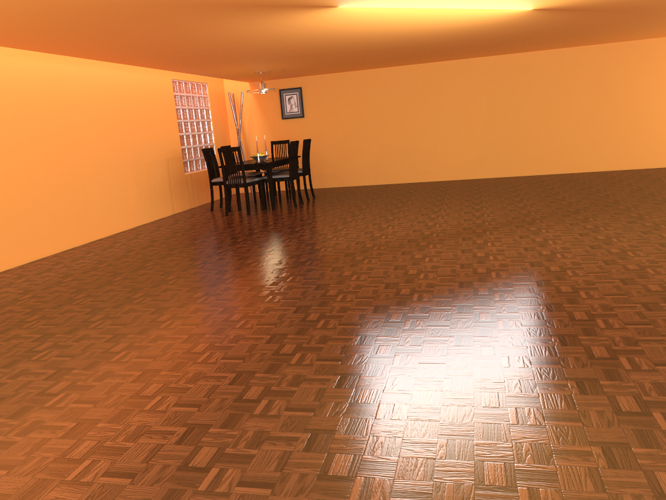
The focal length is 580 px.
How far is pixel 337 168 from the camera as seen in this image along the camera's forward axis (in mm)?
8997

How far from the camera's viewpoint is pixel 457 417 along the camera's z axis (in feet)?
5.99

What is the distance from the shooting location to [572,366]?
2117mm

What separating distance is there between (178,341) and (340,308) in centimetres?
83

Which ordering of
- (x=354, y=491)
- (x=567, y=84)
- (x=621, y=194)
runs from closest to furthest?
(x=354, y=491) → (x=621, y=194) → (x=567, y=84)

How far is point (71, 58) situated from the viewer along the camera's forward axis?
5.65 m

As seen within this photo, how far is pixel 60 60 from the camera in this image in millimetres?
5499

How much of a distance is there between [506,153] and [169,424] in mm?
7404

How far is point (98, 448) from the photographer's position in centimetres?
183

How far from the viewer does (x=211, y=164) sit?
24.4 ft

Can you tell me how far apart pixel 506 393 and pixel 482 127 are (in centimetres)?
698

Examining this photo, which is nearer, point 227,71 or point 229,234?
point 229,234

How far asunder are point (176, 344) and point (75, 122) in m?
3.87

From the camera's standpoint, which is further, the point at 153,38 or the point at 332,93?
the point at 332,93

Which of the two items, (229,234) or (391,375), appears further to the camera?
(229,234)

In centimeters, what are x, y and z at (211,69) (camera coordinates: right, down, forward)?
(-144, -214, 683)

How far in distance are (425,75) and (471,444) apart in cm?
746

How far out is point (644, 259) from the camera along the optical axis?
345 cm

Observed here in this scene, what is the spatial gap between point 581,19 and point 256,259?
3800 millimetres

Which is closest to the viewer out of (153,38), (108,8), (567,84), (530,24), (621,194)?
(108,8)

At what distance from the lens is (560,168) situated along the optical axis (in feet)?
27.1

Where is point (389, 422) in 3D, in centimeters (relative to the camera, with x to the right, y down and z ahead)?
(18, 55, 183)

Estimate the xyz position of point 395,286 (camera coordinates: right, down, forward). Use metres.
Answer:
(0.36, 0.21, 3.34)
